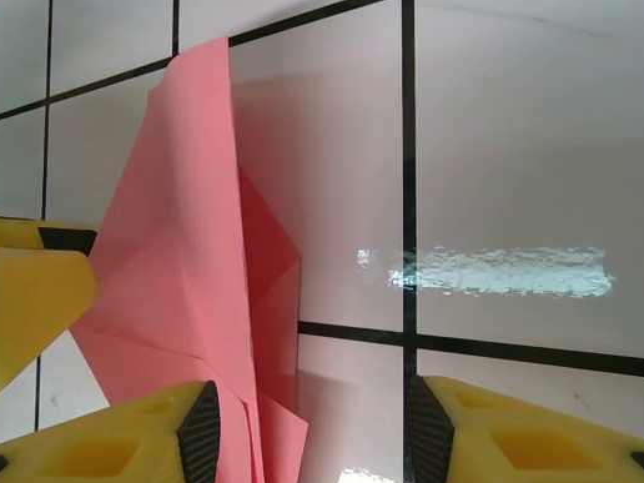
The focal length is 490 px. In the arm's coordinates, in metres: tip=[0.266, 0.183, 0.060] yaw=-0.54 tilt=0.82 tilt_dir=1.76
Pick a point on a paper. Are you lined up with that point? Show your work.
Paper: pixel (132, 338)
Spot straight below the gripper: (415, 366)
Gap right in the picture ≈ -0.093 m
Gap up in the picture ≈ 0.004 m
Picture right, in the arm's axes = (cos(yaw), sin(yaw)) = (cos(-0.54), sin(-0.54)) = (0.858, -0.514)
Picture up, in the arm's axes = (-sin(yaw), cos(yaw)) = (0.514, 0.858)
Move = gap right * picture right + gap up * picture up = -0.093 * (0.858, -0.514) + 0.004 * (0.514, 0.858) = (-0.078, 0.051) m
Goal = tip + move = (0.266, 0.183) + (-0.078, 0.051) = (0.188, 0.234) m
Distance to move = sqrt((-0.078)^2 + 0.051^2) = 0.093 m
Lined up (within 0.02 m)? 0.093 >= 0.02, so no
